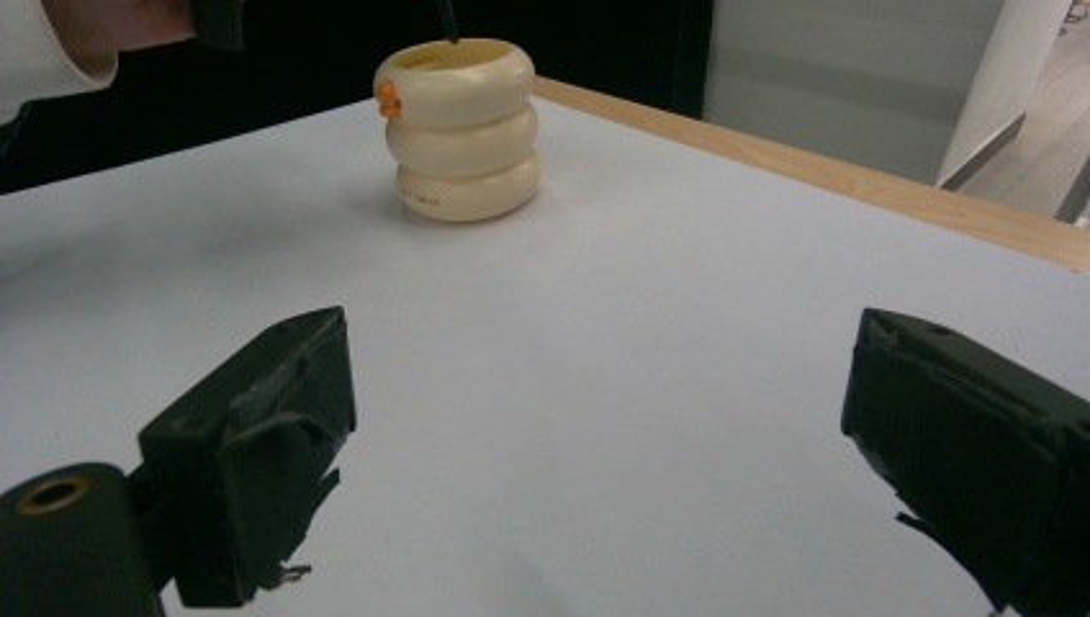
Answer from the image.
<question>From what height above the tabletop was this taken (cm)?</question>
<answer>18.7</answer>
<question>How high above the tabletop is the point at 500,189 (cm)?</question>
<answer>2.2</answer>
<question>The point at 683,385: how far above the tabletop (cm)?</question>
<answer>0.0</answer>
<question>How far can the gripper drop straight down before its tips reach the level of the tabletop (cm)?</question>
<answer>11.2</answer>
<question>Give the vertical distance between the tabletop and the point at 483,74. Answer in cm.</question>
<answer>9.5</answer>
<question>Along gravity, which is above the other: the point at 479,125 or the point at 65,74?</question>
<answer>point at 65,74</answer>
